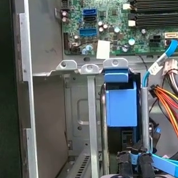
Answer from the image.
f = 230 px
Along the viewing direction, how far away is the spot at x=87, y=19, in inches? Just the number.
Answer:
11.5
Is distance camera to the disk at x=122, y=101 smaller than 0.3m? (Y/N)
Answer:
Y.
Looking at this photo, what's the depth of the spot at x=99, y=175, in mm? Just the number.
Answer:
177
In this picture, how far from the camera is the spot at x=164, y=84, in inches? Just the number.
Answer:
11.6
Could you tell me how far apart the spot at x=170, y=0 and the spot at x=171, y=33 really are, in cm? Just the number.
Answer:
4.3
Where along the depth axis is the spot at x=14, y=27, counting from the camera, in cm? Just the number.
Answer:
15.5
